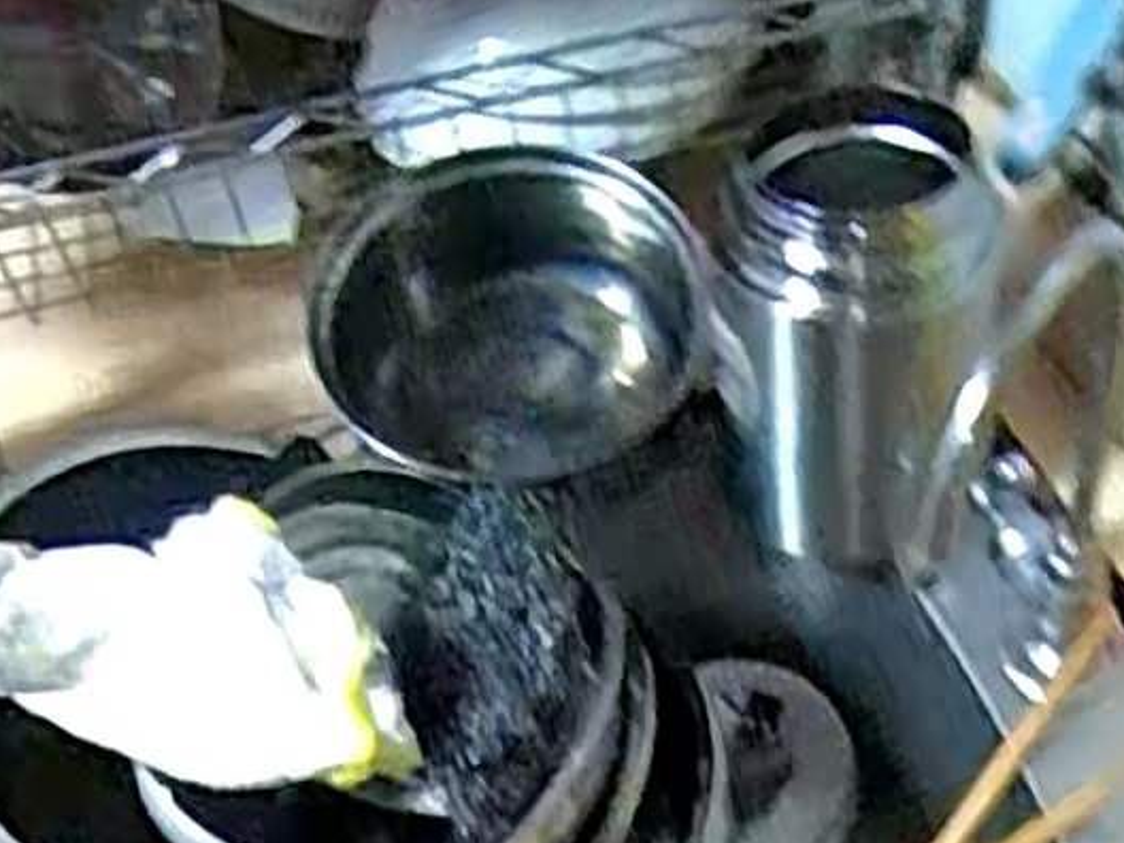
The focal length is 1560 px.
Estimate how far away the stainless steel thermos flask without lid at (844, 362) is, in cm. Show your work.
Endpoints: (887, 88), (822, 567)
True size ≈ 18.9 cm
Size in the image = sqrt((887 - 822)^2 + (567 - 88)^2) = 483 px
Distance = focal length * true size / size in the image = 1560 * 18.9 / 483 = 61.0 cm
